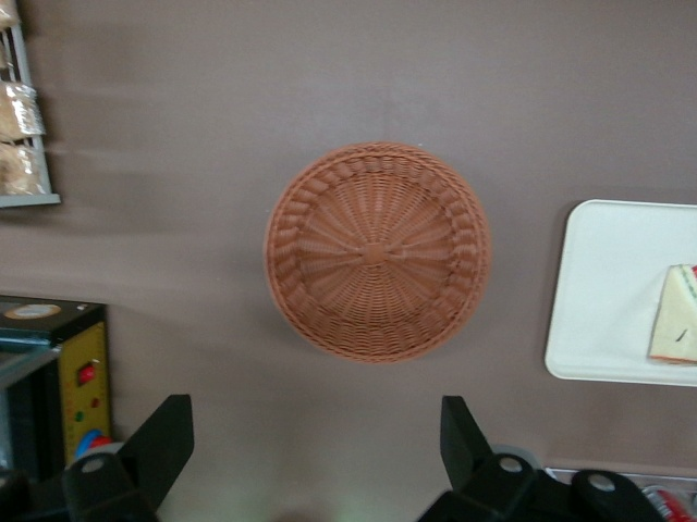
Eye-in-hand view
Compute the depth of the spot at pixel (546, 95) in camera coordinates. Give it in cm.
55.2 centimetres
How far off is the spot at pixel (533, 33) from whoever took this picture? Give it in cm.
53.7 centimetres
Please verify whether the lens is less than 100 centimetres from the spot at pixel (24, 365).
Yes
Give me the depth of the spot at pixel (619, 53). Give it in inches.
21.2 inches
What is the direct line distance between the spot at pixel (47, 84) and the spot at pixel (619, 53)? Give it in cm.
75.7 centimetres
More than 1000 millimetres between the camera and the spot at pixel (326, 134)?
No
